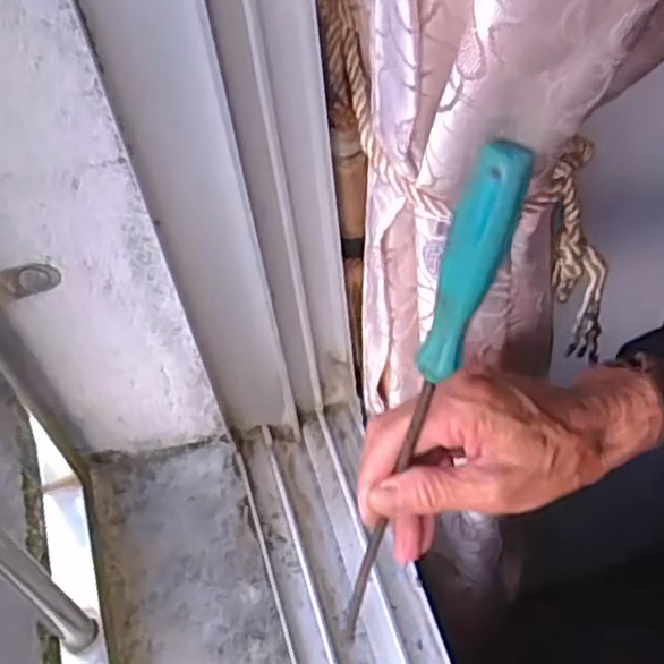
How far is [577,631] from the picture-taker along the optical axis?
118.4 centimetres

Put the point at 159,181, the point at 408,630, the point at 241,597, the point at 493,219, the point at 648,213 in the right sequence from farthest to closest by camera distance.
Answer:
the point at 648,213 → the point at 241,597 → the point at 408,630 → the point at 159,181 → the point at 493,219

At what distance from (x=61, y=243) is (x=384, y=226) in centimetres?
16.6

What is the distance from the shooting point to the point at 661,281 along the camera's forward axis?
732 millimetres

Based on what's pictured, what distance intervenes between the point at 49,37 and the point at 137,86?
37mm

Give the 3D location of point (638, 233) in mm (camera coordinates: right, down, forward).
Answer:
(273, -83, 700)

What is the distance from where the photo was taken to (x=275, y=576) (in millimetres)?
482

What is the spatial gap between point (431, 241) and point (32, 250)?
0.201 meters

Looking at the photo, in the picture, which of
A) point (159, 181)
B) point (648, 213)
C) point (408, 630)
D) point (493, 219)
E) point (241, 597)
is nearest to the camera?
point (493, 219)

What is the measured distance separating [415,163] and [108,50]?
126 mm

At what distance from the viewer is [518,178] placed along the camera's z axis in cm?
28.0

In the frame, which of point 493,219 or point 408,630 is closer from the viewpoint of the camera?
point 493,219

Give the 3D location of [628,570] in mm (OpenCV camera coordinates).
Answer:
(435, 350, 1088)

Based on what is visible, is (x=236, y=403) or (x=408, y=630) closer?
(x=408, y=630)

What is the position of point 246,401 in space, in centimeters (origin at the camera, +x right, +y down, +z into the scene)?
(-5.4, 4.8, 52.0)

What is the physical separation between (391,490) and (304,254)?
145mm

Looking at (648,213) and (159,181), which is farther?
(648,213)

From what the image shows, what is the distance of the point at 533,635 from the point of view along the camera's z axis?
1.194 metres

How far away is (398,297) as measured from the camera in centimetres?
42.1

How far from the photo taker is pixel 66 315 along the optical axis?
0.455 meters

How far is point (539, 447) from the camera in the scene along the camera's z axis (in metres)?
0.350

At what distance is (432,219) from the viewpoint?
35.7 centimetres

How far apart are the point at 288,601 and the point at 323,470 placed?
0.292 ft
